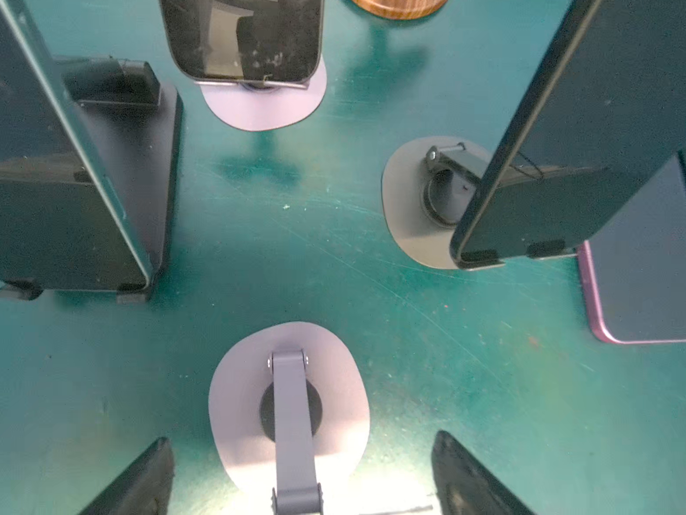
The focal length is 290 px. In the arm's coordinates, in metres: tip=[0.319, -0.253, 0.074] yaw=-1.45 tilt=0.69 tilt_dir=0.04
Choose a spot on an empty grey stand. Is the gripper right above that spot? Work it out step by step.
Empty grey stand: pixel (235, 398)
Where the gripper would land: (292, 428)
Gap right in the picture ≈ -0.027 m
Gap up in the picture ≈ 0.006 m
Picture right, in the arm's axes = (cos(yaw), sin(yaw)) = (cos(-1.45), sin(-1.45)) = (0.121, -0.993)
Picture up, in the arm's axes = (-sin(yaw), cos(yaw)) = (0.993, 0.121)
Move = gap right · picture right + gap up · picture up = -0.027 · (0.121, -0.993) + 0.006 · (0.993, 0.121) = (0.003, 0.028) m
New position = tip + move = (0.319, -0.253) + (0.003, 0.028) = (0.322, -0.225) m
Distance to move = √(0.003² + 0.028²) = 0.028 m
Lined up (within 0.02 m)? 0.028 ≥ 0.02, so no
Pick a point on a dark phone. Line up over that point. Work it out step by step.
Dark phone: pixel (568, 147)
Where the gripper would land: (292, 428)
Gap right in the picture ≈ 0.084 m
Gap up in the picture ≈ 0.087 m
Picture right, in the arm's axes = (cos(yaw), sin(yaw)) = (cos(-1.45), sin(-1.45)) = (0.121, -0.993)
Picture up, in the arm's axes = (-sin(yaw), cos(yaw)) = (0.993, 0.121)
Move = gap right · picture right + gap up · picture up = 0.084 · (0.121, -0.993) + 0.087 · (0.993, 0.121) = (0.097, -0.073) m
New position = tip + move = (0.319, -0.253) + (0.097, -0.073) = (0.416, -0.326) m
Distance to move = √(0.097² + (-0.073)²) = 0.121 m
Lined up already (within 0.02 m)? 0.121 ≥ 0.02, so no
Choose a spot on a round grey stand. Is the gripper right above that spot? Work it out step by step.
Round grey stand: pixel (404, 224)
Where the gripper would land: (292, 428)
Gap right in the picture ≈ 0.070 m
Gap up in the picture ≈ 0.098 m
Picture right, in the arm's axes = (cos(yaw), sin(yaw)) = (cos(-1.45), sin(-1.45)) = (0.121, -0.993)
Picture up, in the arm's axes = (-sin(yaw), cos(yaw)) = (0.993, 0.121)
Move = gap right · picture right + gap up · picture up = 0.070 · (0.121, -0.993) + 0.098 · (0.993, 0.121) = (0.106, -0.058) m
New position = tip + move = (0.319, -0.253) + (0.106, -0.058) = (0.425, -0.311) m
Distance to move = √(0.106² + (-0.058)²) = 0.121 m
Lined up (within 0.02 m)? 0.121 ≥ 0.02, so no
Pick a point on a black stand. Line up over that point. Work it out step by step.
Black stand: pixel (162, 179)
Where the gripper would land: (292, 428)
Gap right in the picture ≈ -0.073 m
Gap up in the picture ≈ 0.120 m
Picture right, in the arm's axes = (cos(yaw), sin(yaw)) = (cos(-1.45), sin(-1.45)) = (0.121, -0.993)
Picture up, in the arm's axes = (-sin(yaw), cos(yaw)) = (0.993, 0.121)
Move = gap right · picture right + gap up · picture up = -0.073 · (0.121, -0.993) + 0.120 · (0.993, 0.121) = (0.110, 0.087) m
New position = tip + move = (0.319, -0.253) + (0.110, 0.087) = (0.429, -0.166) m
Distance to move = √(0.110² + 0.087²) = 0.140 m
Lined up already (within 0.02 m)? 0.140 ≥ 0.02, so no
